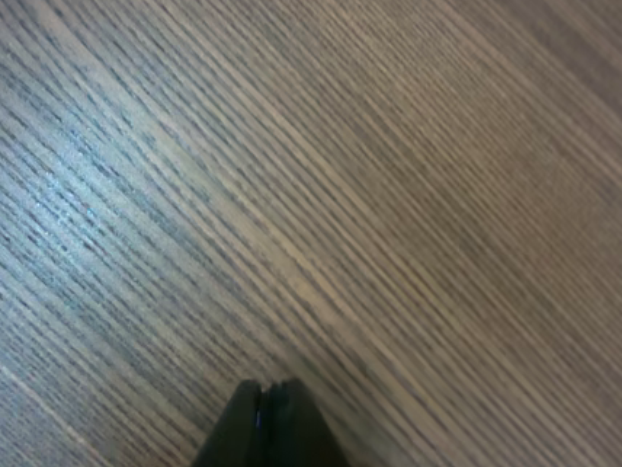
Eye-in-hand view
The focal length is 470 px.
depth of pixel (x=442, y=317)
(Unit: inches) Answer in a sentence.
From where the picture was taken, pixel (x=442, y=317) is about 5.0 in away.
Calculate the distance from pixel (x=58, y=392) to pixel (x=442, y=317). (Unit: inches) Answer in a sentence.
The segment joining pixel (x=58, y=392) and pixel (x=442, y=317) has a length of 3.7 in.
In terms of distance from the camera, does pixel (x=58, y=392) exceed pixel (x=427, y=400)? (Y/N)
N.
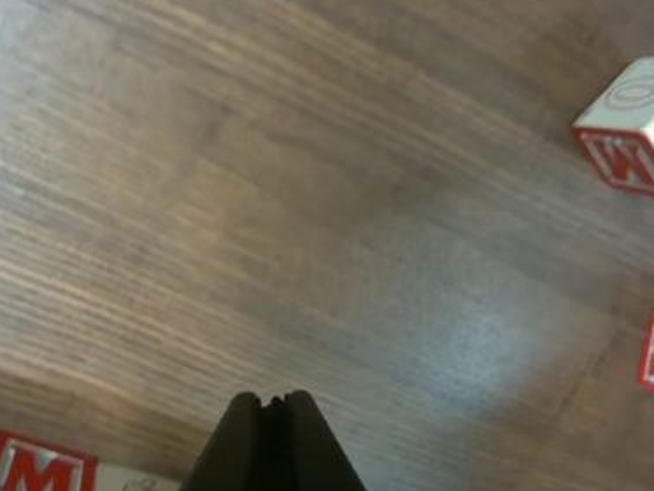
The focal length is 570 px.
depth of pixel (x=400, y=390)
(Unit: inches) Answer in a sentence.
From where the picture was taken, pixel (x=400, y=390) is about 7.8 in away.
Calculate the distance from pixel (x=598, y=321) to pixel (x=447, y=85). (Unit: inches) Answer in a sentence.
The segment joining pixel (x=598, y=321) and pixel (x=447, y=85) has a length of 4.2 in.
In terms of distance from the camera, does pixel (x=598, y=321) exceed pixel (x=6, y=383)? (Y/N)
Y.
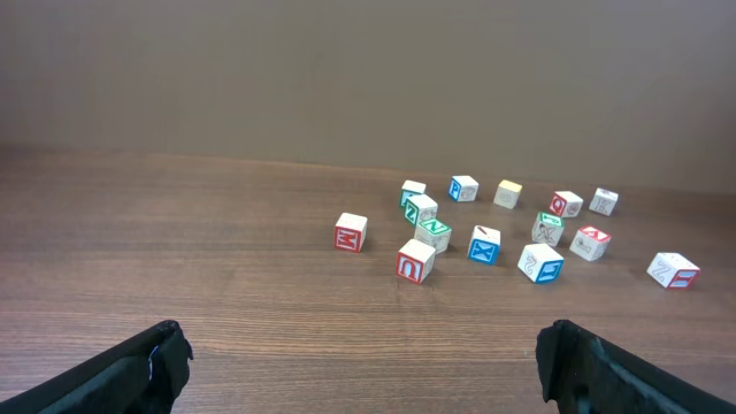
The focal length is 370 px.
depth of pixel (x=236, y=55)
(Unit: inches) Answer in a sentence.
From where the picture was taken, pixel (x=236, y=55) is about 20.8 in away.
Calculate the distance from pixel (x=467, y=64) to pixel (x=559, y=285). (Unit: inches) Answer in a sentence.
The segment joining pixel (x=467, y=64) and pixel (x=559, y=285) has a length of 13.5 in.
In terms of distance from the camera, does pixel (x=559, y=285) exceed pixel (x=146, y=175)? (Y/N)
N.
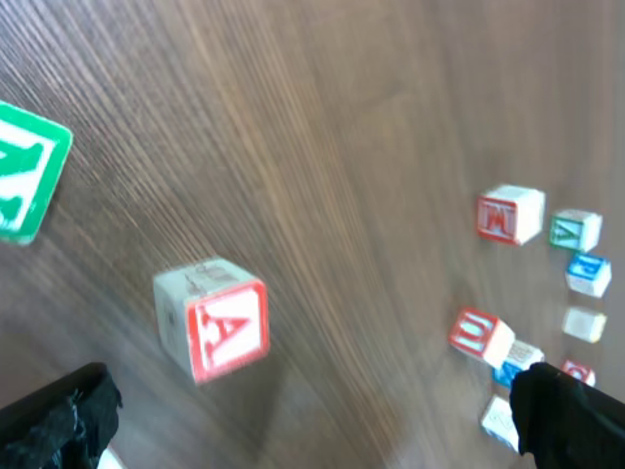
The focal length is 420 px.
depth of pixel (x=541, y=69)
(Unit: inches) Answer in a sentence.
From where the picture was taken, pixel (x=541, y=69) is about 11.9 in away.
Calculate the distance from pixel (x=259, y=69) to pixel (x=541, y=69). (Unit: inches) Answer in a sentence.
The segment joining pixel (x=259, y=69) and pixel (x=541, y=69) has a length of 9.5 in.
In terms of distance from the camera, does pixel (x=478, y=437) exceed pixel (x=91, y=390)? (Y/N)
Y.
